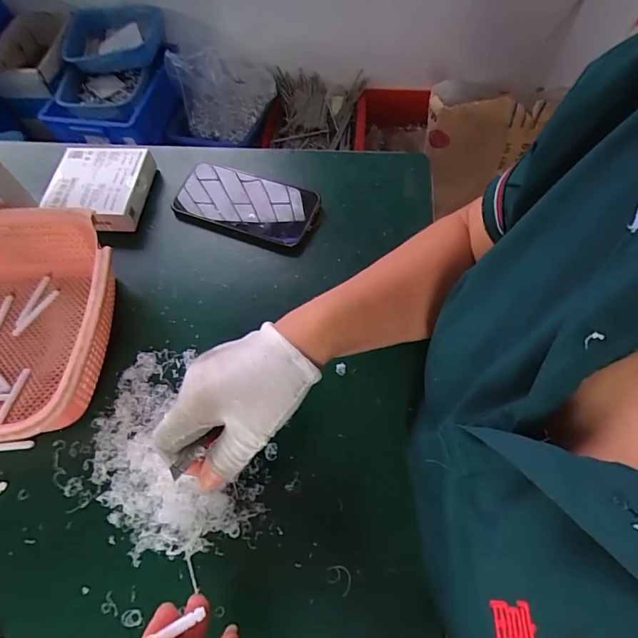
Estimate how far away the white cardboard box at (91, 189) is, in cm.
47.8
